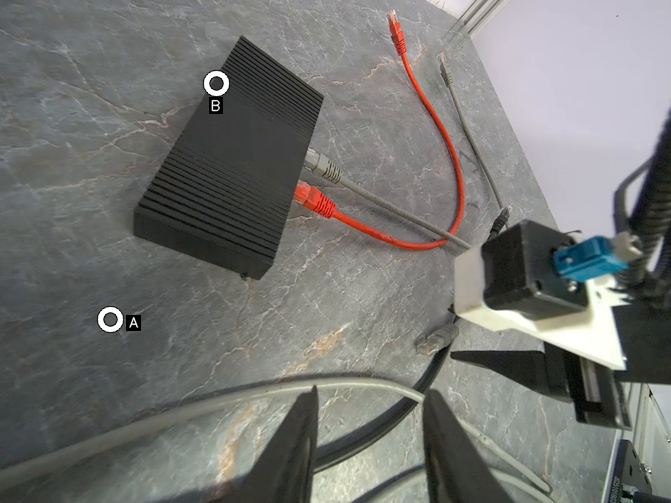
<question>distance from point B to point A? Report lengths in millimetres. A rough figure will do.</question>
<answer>132</answer>
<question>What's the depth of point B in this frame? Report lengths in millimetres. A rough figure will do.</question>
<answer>178</answer>
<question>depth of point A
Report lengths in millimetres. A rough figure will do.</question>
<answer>143</answer>
